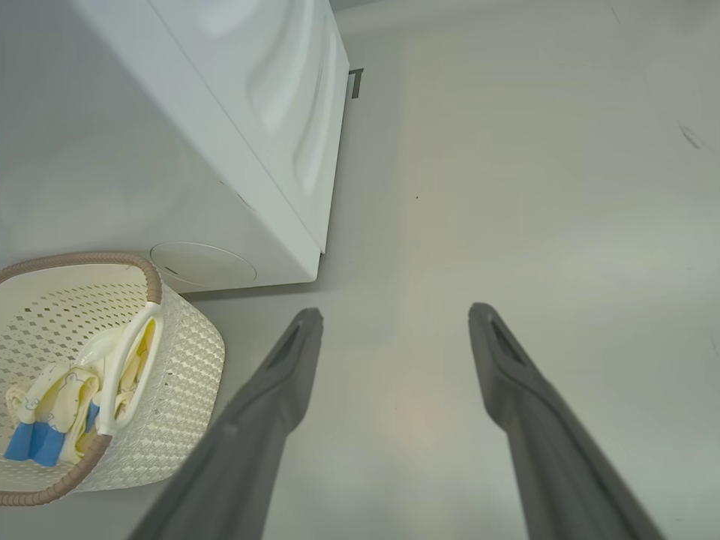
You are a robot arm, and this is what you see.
The estimated distance from the round cover at column 202, row 262 to the washing machine at column 231, row 151 is 16.1 cm.
Looking through the camera, the basket at column 172, row 360 is about 36.8 cm away.
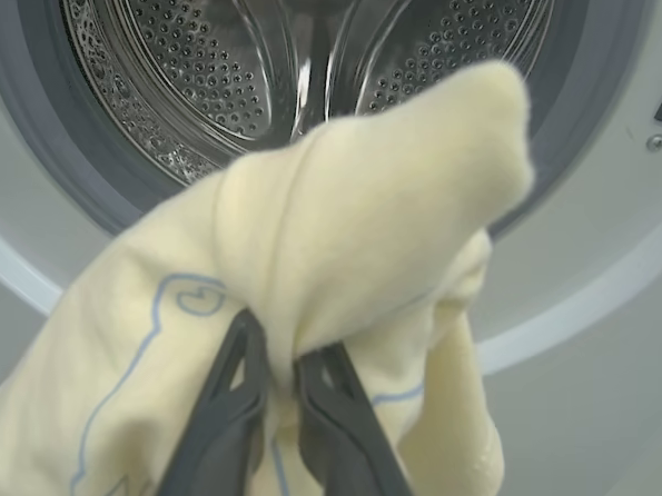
The estimated distance from the surface at column 584, row 313 to the surface at column 31, row 5 is 36.4 cm.
Looking through the camera, the surface at column 31, row 5 is about 28.1 cm away.
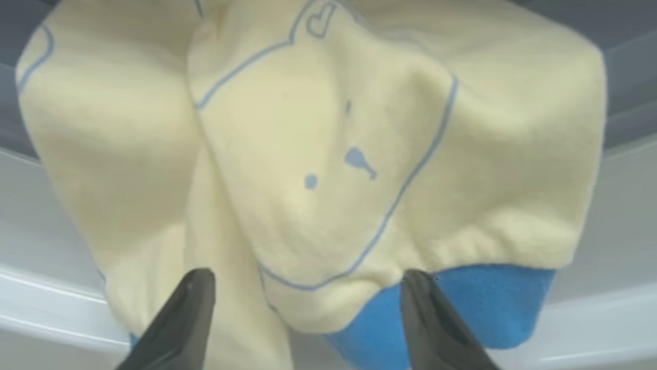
The estimated distance from the surface at column 560, row 352 to the cream garment at column 309, row 155 is 12.4 cm.
Looking through the camera, the cream garment at column 309, row 155 is about 11.2 cm away.
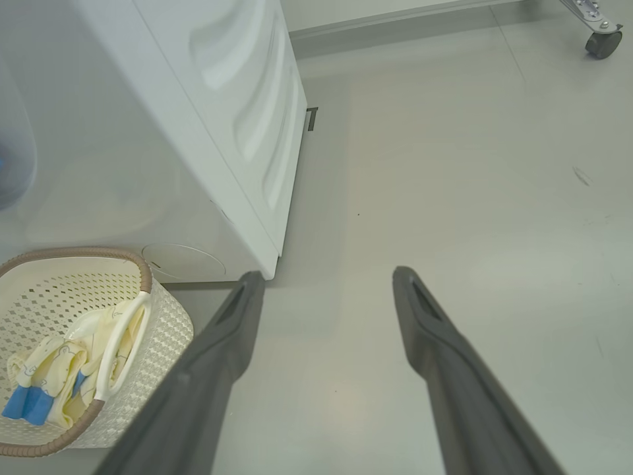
The estimated distance from the surface at column 497, row 312 to the washing machine at column 204, row 132 is 40.7 cm.
Looking through the camera, the surface at column 203, row 137 is about 31.9 cm away.
